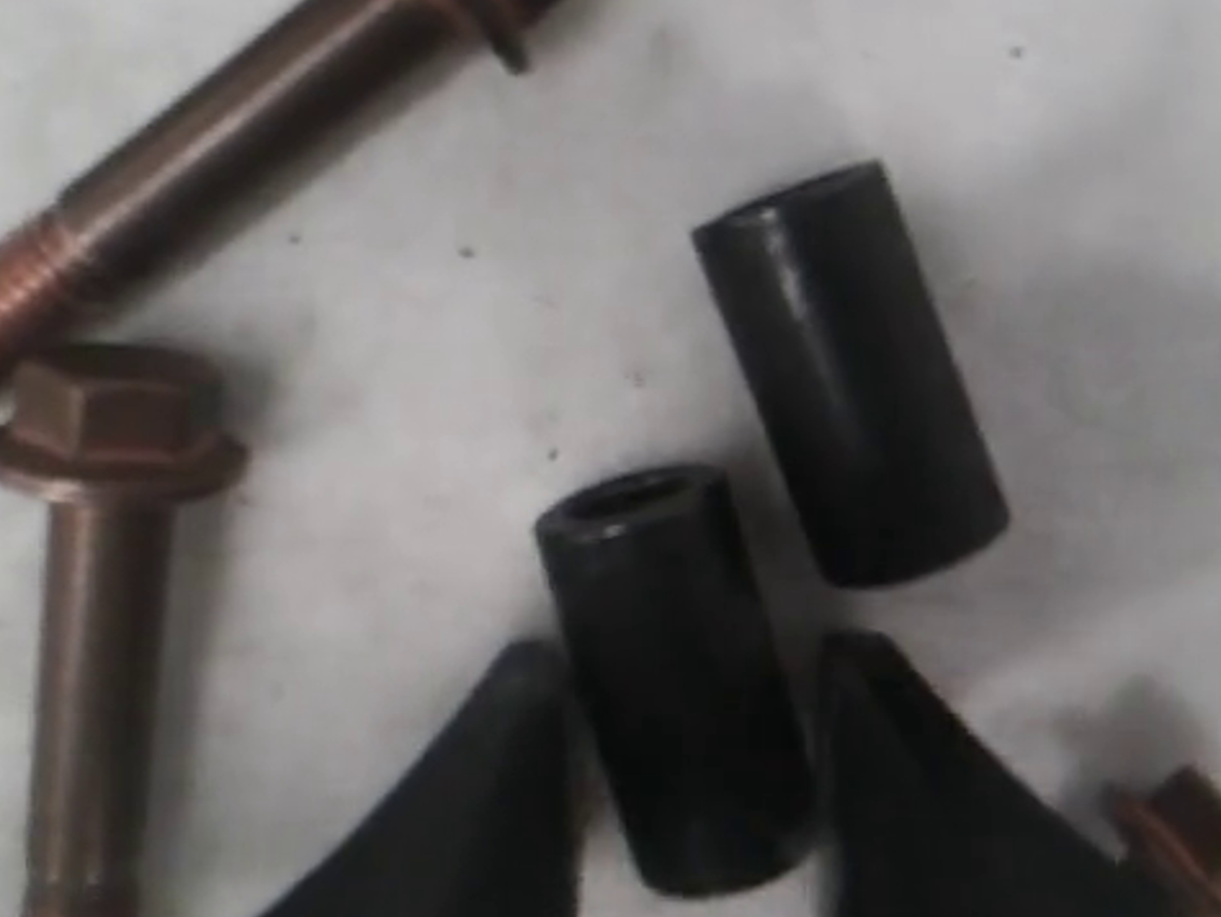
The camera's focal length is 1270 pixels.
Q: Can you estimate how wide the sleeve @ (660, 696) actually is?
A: The sleeve @ (660, 696) is approximately 0.7 in in width.
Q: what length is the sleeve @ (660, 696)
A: End to end, the sleeve @ (660, 696) spans about 1.4 in.
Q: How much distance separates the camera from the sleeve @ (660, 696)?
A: The camera sees the sleeve @ (660, 696) at a depth of 4.1 in.
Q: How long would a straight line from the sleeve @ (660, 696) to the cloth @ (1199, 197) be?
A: The distance separating the sleeve @ (660, 696) and the cloth @ (1199, 197) is roughly 2.7 in.
